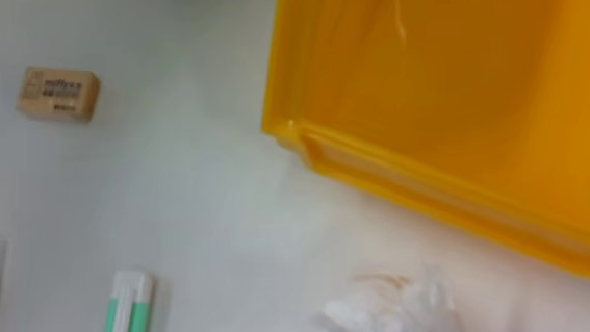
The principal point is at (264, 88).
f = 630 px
Q: Estimate the camera-relative 3D coordinates of the paper ball. Units: m. Axes: x right, y down, z forward.
A: (0.049, 0.086, 0.239)
Q: where is the eraser relative to the camera? answer as x, y, z in m, using x right, y down, z forward.
A: (-0.092, 0.002, 0.283)
